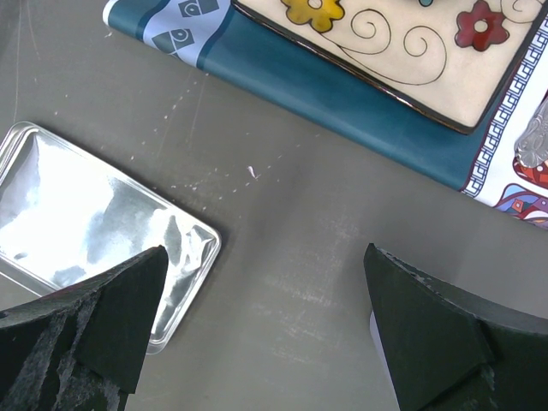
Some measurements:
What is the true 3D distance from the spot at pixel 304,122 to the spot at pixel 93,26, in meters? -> ~0.188 meters.
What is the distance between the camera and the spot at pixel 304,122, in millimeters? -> ~273 millimeters.
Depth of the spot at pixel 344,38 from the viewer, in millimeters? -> ~253 millimeters.
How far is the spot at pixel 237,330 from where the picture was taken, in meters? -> ~0.283 meters.
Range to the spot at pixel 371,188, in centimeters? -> ~27.6 centimeters.
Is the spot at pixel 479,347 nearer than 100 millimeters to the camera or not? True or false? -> True.
